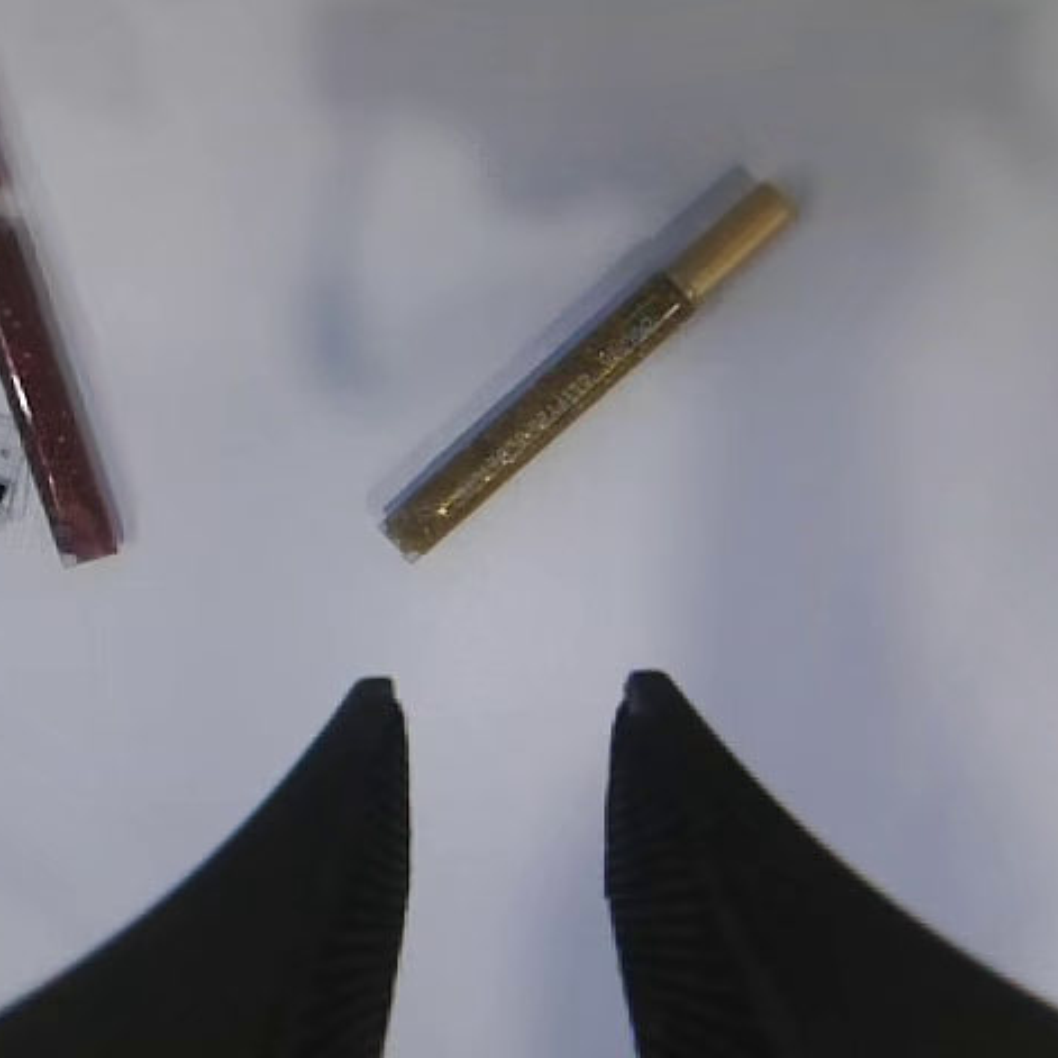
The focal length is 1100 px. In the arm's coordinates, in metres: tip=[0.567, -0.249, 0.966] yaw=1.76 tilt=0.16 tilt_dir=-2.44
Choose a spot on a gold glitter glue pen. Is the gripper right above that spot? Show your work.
Gold glitter glue pen: pixel (587, 369)
Where the gripper would land: (542, 396)
Error right in the image ≈ 0.011 m
Error up in the image ≈ 0.007 m
Image right, in the arm's axes = (cos(yaw), sin(yaw)) = (cos(1.76), sin(1.76)) = (-0.188, 0.982)
Image up, in the arm's axes = (-sin(yaw), cos(yaw)) = (-0.982, -0.188)
Move = error right × image right + error up × image up = 0.011 × (-0.188, 0.982) + 0.007 × (-0.982, -0.188) = (-0.009, 0.009) m
Target = tip + move = (0.567, -0.249) + (-0.009, 0.009) = (0.558, -0.240) m
Distance to move = √((-0.009)² + 0.009²) = 0.013 m
Lined up (within 0.02 m)? 0.013 < 0.02, so yes
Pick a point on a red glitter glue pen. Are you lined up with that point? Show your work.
Red glitter glue pen: pixel (12, 302)
Where the gripper would land: (542, 396)
Error right in the image ≈ -0.135 m
Error up in the image ≈ 0.022 m
Image right, in the arm's axes = (cos(yaw), sin(yaw)) = (cos(1.76), sin(1.76)) = (-0.188, 0.982)
Image up, in the arm's axes = (-sin(yaw), cos(yaw)) = (-0.982, -0.188)
Move = error right × image right + error up × image up = -0.135 × (-0.188, 0.982) + 0.022 × (-0.982, -0.188) = (0.004, -0.137) m
Target = tip + move = (0.567, -0.249) + (0.004, -0.137) = (0.571, -0.386) m
Distance to move = √(0.004² + (-0.137)²) = 0.137 m
Lined up (within 0.02 m)? 0.137 ≥ 0.02, so no
